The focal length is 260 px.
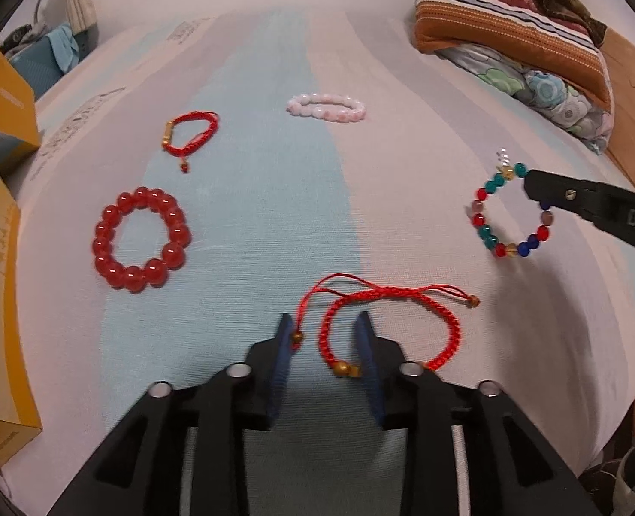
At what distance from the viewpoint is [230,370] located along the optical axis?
0.077 meters

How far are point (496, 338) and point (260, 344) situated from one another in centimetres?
13.1

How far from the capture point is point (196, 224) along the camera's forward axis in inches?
5.75

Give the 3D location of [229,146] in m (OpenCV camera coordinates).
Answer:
(-0.071, -0.089, 0.190)

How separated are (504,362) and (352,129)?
8.57 inches

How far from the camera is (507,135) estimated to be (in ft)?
0.951

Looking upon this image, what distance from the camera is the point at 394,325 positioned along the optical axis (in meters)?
0.125

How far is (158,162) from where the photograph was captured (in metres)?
0.174

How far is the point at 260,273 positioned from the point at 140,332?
0.237 ft

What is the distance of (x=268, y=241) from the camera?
14.4cm

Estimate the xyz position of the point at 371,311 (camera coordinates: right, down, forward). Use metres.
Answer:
(0.027, 0.026, 0.128)

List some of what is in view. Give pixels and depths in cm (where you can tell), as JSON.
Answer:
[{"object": "red braided cord bracelet", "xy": [412, 308]}, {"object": "striped bedsheet", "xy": [283, 218], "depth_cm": 15.4}, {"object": "red bead bracelet", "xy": [141, 244]}, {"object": "gold tube", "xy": [167, 132], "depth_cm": 18.9}, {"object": "pink bead bracelet", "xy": [326, 108]}]

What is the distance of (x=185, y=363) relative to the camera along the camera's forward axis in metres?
0.106

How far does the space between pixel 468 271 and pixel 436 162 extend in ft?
0.363

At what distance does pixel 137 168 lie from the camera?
16.9 centimetres

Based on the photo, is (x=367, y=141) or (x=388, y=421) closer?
(x=388, y=421)

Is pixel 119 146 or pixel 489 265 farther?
pixel 119 146

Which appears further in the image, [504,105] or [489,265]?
[504,105]
